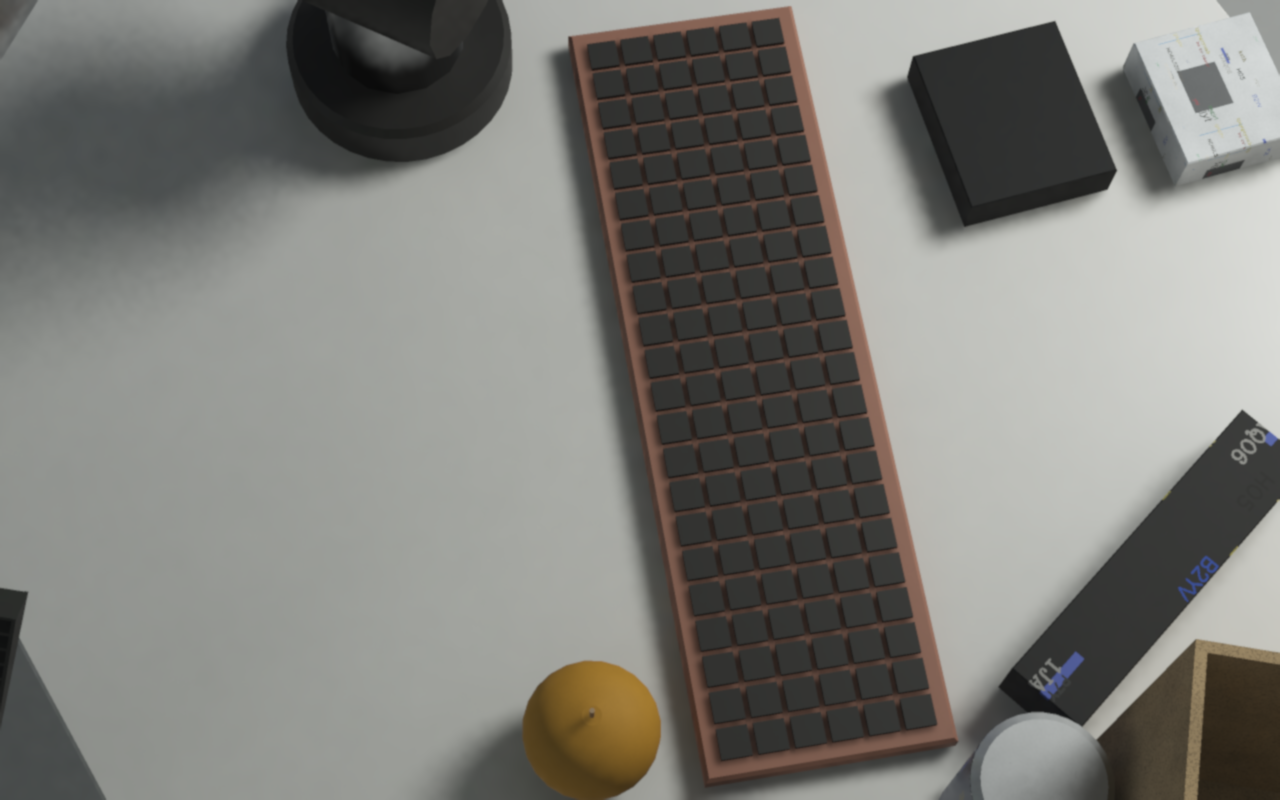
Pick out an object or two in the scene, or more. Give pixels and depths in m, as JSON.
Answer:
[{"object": "box", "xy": [1151, 576], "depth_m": 1.126}]

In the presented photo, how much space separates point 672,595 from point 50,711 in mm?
1012

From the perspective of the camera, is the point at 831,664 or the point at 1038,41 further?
the point at 1038,41

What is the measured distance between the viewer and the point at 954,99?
4.067 ft

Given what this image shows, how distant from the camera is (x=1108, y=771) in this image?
1.01 meters

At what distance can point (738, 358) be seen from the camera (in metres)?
1.19

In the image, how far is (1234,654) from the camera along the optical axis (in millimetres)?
926

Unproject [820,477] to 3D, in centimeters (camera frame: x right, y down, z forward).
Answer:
(9.5, 4.1, 116.5)

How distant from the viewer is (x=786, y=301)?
120.1 cm

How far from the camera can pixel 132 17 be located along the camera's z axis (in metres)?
1.27

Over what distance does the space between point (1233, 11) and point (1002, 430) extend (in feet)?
4.03

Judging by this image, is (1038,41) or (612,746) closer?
(612,746)

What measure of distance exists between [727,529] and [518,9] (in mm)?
341

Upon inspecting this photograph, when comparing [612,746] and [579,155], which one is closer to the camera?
[612,746]

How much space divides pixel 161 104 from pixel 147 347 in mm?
149

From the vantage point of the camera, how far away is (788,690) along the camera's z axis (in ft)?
3.68

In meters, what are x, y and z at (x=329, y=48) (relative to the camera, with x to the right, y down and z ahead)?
(-0.172, -0.195, 1.230)

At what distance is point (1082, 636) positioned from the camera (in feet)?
3.65
